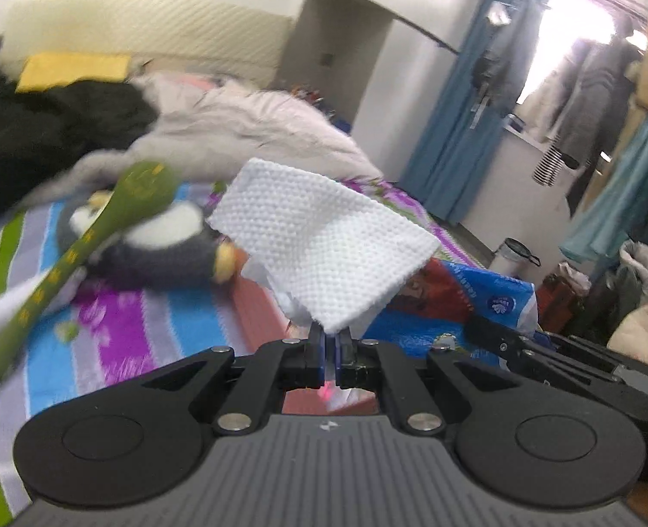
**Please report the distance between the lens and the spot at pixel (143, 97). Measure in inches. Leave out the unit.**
31.2

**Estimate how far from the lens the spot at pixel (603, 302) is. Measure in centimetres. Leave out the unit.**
107.6

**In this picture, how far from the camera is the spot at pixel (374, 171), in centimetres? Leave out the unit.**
113.6

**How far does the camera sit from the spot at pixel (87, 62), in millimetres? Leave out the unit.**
1068

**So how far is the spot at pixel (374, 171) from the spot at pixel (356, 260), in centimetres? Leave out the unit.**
105.0

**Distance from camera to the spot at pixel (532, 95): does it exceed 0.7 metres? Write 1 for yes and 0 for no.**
1

